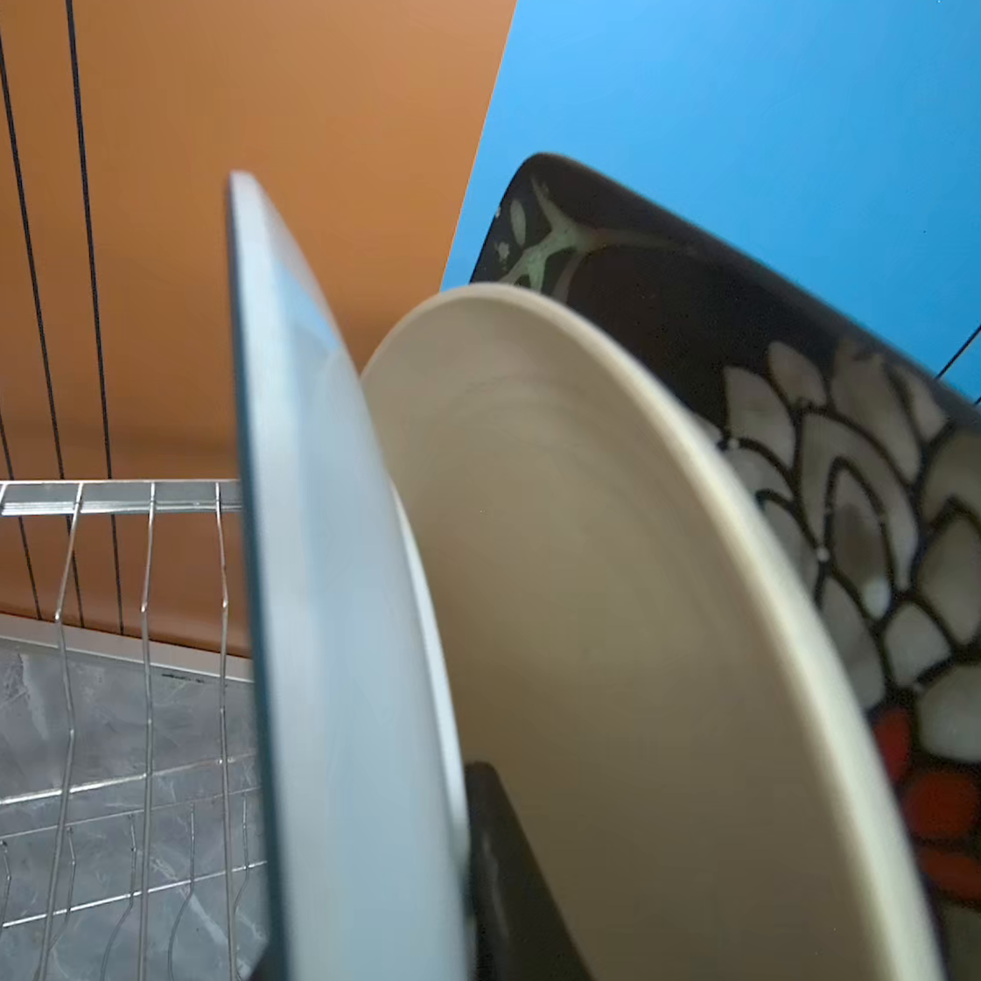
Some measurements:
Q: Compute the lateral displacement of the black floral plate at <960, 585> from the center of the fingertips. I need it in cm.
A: Right: 7.0 cm.
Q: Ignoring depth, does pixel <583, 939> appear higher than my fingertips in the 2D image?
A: No.
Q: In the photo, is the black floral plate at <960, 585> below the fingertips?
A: No.
